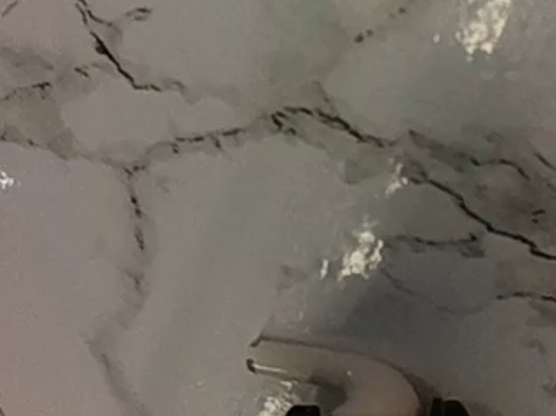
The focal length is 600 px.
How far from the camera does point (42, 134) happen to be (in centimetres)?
11.2

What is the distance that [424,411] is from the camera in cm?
9.8

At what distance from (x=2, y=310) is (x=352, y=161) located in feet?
0.275

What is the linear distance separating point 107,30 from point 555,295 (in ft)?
0.297

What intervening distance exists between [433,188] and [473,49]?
2.3 centimetres

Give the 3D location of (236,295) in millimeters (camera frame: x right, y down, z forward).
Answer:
(-7, 15, 105)

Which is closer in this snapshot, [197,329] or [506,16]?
[506,16]

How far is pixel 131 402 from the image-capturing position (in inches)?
4.56

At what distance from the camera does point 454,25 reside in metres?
0.087

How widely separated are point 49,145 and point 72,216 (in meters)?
0.014

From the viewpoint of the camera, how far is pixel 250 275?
0.103m

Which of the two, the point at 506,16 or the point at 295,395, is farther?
the point at 295,395

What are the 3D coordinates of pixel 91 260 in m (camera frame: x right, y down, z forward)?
(-0.036, 0.011, 0.113)

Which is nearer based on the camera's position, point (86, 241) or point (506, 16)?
point (506, 16)

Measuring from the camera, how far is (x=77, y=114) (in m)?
0.109

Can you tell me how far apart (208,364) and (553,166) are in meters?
0.069

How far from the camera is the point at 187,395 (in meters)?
0.111

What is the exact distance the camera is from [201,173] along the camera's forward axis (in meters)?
0.103

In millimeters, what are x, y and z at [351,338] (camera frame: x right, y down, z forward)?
(12, 22, 100)

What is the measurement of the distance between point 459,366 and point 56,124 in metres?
0.085

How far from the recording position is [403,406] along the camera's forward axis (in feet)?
0.316
